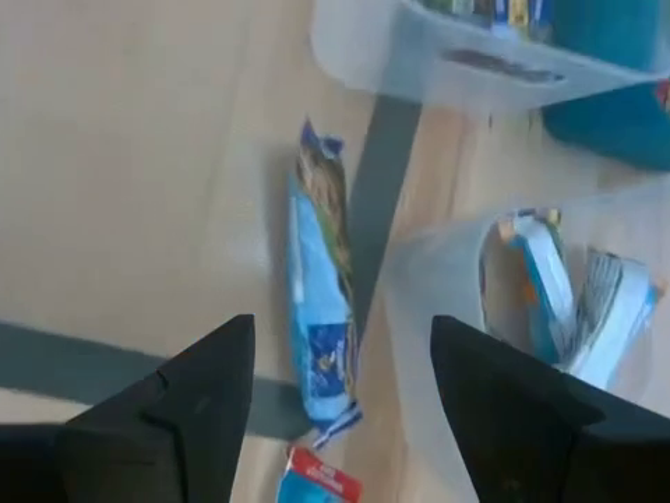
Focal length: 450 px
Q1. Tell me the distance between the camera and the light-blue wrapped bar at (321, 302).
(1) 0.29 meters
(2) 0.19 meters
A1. (2)

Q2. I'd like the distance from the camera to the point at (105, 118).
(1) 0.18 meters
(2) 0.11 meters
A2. (1)

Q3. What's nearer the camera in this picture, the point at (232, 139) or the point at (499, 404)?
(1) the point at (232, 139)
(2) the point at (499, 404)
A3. (2)

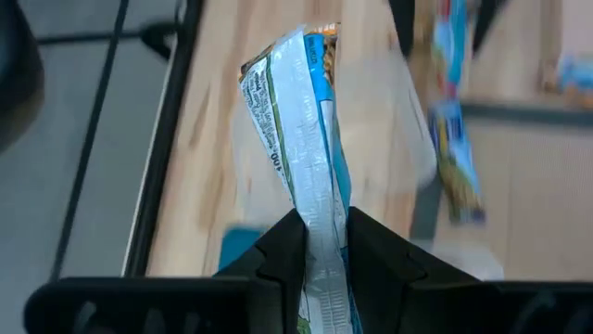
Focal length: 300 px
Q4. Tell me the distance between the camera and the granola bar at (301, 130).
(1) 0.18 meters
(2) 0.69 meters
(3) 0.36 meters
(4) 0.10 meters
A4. (4)

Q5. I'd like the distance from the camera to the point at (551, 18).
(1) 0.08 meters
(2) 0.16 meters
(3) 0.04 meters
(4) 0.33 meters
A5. (4)

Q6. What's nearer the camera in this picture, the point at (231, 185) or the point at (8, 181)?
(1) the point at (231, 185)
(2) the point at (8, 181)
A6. (1)

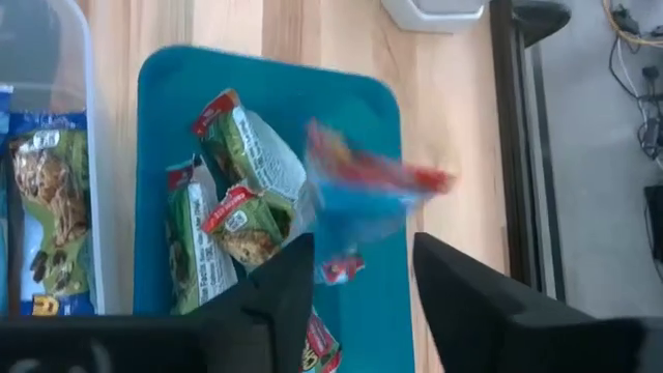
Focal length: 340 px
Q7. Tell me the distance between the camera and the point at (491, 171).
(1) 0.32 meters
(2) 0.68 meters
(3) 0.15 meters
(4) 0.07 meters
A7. (1)

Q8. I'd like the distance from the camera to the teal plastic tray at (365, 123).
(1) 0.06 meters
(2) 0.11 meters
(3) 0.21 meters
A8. (3)

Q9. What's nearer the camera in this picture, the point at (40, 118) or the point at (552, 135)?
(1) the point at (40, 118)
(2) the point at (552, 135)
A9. (1)

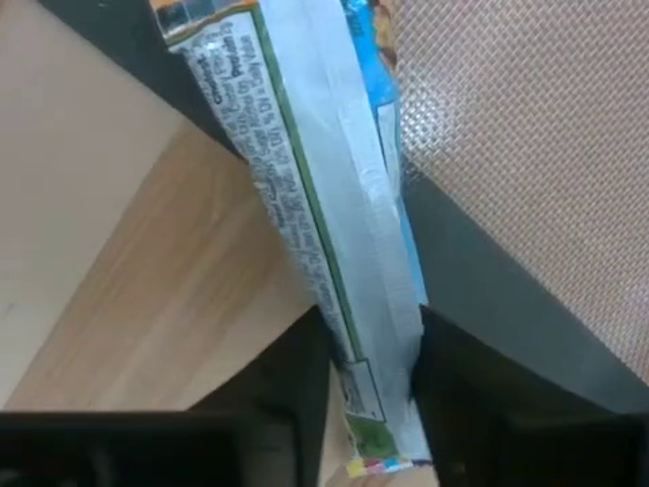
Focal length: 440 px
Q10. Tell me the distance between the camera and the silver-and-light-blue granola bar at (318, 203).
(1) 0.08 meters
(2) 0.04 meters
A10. (1)

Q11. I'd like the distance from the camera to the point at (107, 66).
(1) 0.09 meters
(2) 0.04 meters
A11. (1)

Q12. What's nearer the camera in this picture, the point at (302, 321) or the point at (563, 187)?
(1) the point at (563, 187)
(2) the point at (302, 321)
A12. (2)

